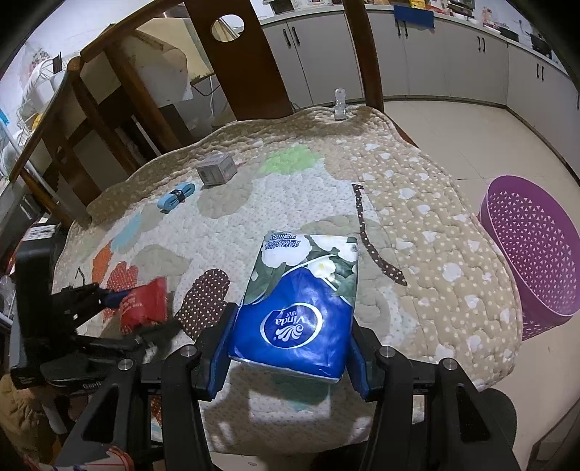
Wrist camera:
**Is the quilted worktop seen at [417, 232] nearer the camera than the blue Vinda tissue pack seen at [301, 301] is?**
Nope.

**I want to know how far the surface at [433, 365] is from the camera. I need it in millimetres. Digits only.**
65

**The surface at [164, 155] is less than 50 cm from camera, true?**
Yep.

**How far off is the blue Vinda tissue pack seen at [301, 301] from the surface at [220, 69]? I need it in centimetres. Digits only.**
34.7

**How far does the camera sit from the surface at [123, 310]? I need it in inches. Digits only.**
6.3

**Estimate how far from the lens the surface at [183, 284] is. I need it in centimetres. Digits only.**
21.2

